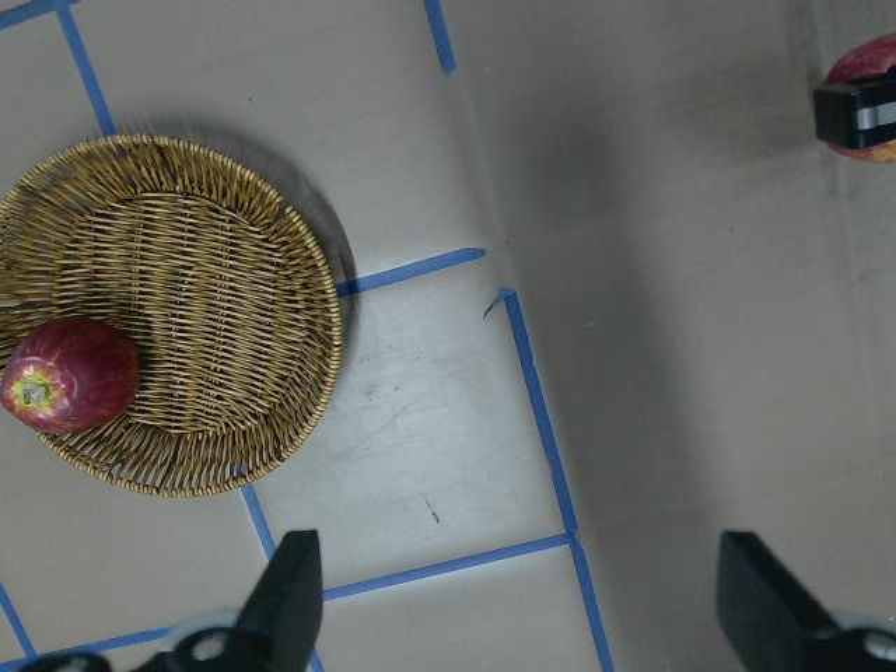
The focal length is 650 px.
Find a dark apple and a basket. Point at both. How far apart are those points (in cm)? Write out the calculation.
Dark apple: pixel (73, 374), depth ≈ 40.8 cm
Basket: pixel (154, 237), depth ≈ 44.9 cm
Difference in the image plane ≈ 9.8 cm
Depth difference = 44.9 − 40.8 = 4.1 cm
Straight-line distance = √(difference in the image plane² + depth difference²) = √(9.8² + 4.1²) = 10.6 cm
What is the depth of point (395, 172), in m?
0.447
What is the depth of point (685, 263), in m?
0.457
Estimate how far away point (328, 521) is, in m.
0.504
